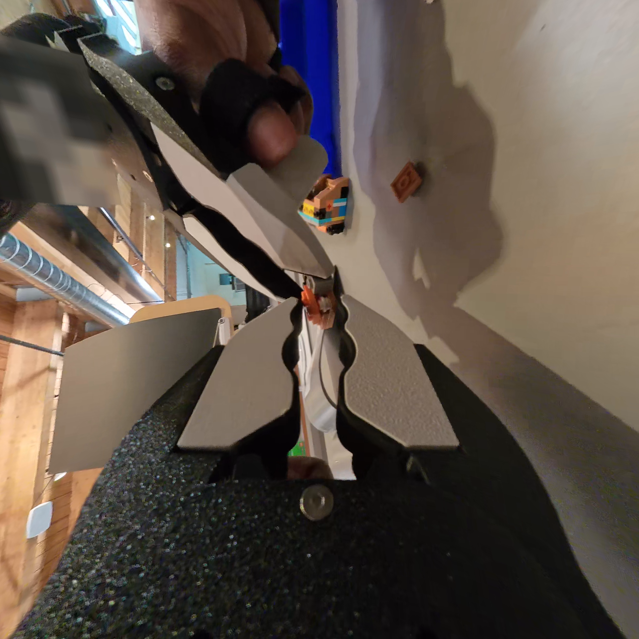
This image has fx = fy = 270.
Checking: how far is the blue bin @ [308, 69] from my camera right now? Use a full sentence.
Measured from the camera, the blue bin @ [308, 69] is 24.4 centimetres away.

Judging by depth only, is the table @ [553, 173] nearer to the viewer than the small colourful lego model @ [325, 204]?
yes

Tell me how far it is between the blue bin @ [308, 69] and the table @ [553, 173]. Use a full sentence.
The segment joining the blue bin @ [308, 69] and the table @ [553, 173] has a length of 25.5 centimetres.

Where along the depth axis is the spot at [526, 137], counting from the camera? Use a full sentence.
Seen from the camera, the spot at [526, 137] lies at a depth of 9.1 centimetres.

Does the spot at [455, 356] lie farther from the camera than the spot at [265, 195]?
yes

